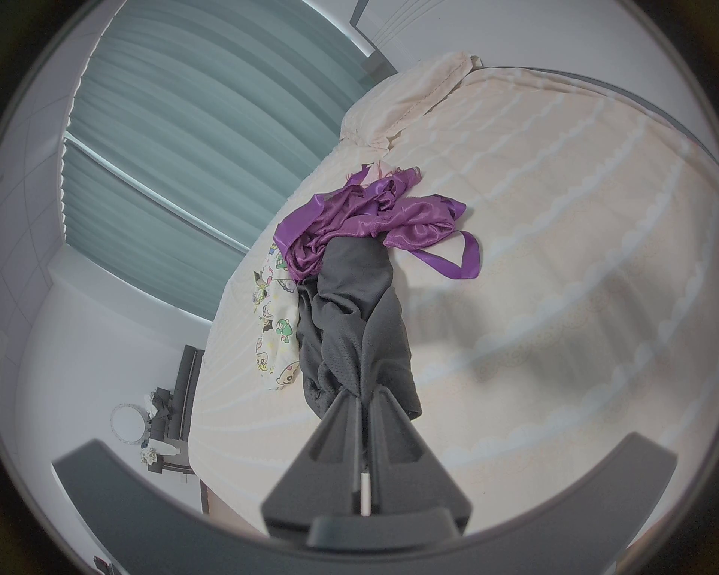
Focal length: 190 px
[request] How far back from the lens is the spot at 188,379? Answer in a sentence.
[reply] The camera is 1799 mm from the spot at 188,379.
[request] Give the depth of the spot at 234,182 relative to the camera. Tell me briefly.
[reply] Somewhere near 1236 mm.
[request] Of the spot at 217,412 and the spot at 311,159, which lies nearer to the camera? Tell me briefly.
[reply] The spot at 217,412.
